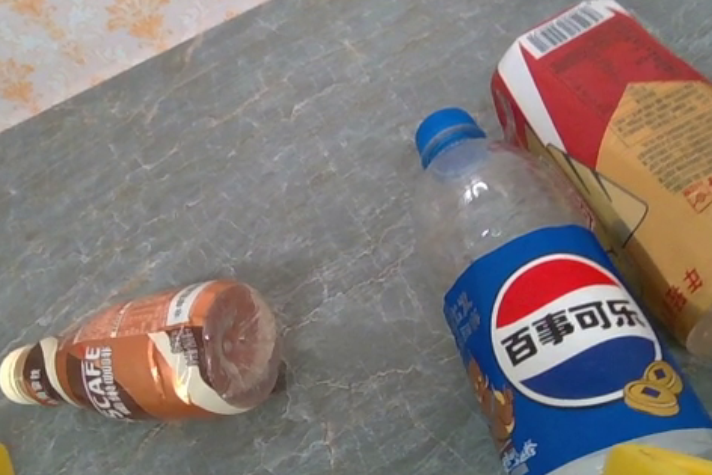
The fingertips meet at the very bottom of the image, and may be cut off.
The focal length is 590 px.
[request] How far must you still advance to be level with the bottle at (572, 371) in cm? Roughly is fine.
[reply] 7 cm
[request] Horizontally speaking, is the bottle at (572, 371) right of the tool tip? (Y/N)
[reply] Y
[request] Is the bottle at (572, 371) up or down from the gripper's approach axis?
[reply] down
